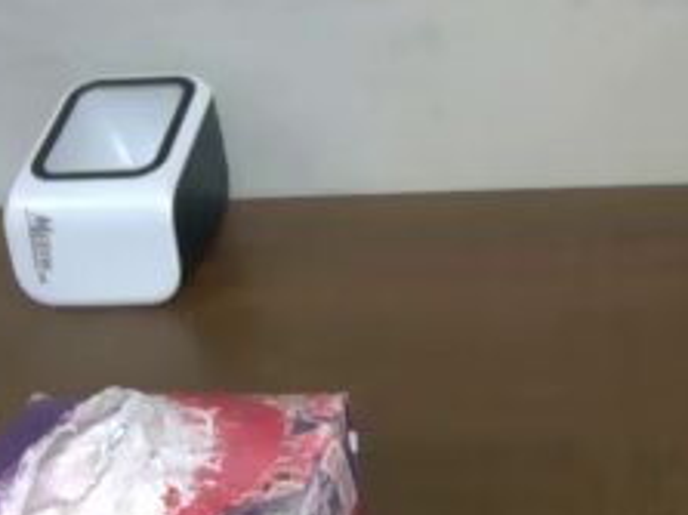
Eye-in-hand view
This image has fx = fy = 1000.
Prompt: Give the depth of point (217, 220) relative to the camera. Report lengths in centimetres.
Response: Estimated at 61.9cm.

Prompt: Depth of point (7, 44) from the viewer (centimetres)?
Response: It's 66.3cm away.

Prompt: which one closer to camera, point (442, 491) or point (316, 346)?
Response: That's point (442, 491).

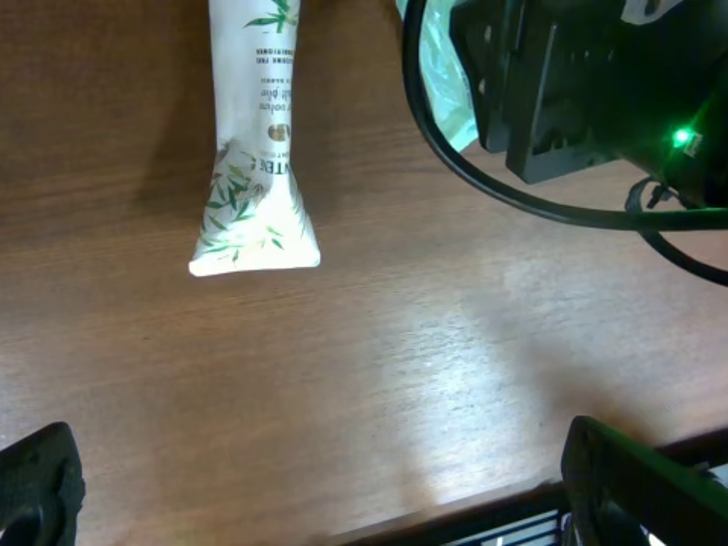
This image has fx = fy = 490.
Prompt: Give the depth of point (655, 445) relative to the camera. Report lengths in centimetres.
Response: Estimated at 52.0cm.

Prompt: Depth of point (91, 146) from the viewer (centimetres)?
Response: It's 25.2cm away.

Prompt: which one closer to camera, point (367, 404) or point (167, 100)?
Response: That's point (167, 100).

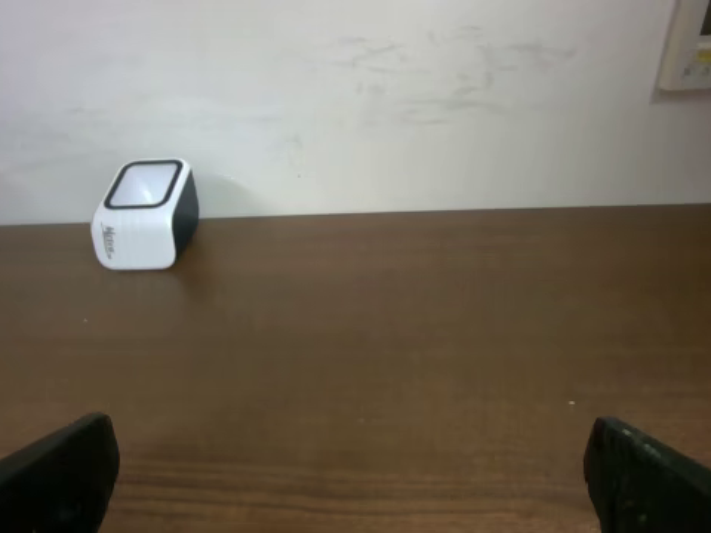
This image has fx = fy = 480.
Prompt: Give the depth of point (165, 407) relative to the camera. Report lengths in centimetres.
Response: Estimated at 34.0cm.

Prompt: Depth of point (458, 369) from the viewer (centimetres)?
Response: It's 36.2cm away.

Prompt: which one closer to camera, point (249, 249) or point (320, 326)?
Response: That's point (320, 326).

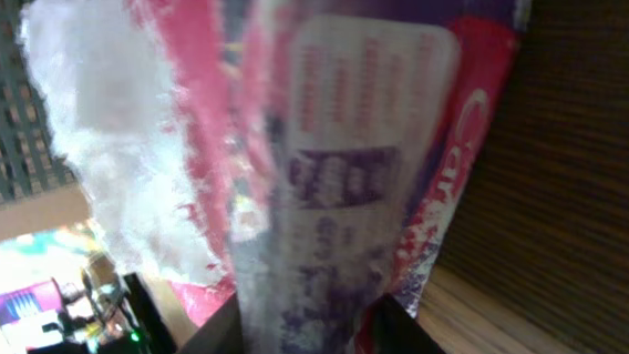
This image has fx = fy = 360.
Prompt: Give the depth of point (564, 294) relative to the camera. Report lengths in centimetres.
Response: Estimated at 7.8cm.

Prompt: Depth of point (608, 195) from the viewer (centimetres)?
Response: It's 6.8cm away.

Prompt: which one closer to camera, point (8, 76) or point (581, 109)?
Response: That's point (581, 109).

